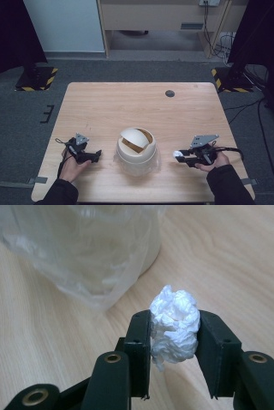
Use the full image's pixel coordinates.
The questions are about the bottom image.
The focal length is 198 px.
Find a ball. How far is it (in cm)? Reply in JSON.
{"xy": [174, 327], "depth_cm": 9.3}
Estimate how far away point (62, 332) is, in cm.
18.6
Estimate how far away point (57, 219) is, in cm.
12.1
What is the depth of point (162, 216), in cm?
25.4
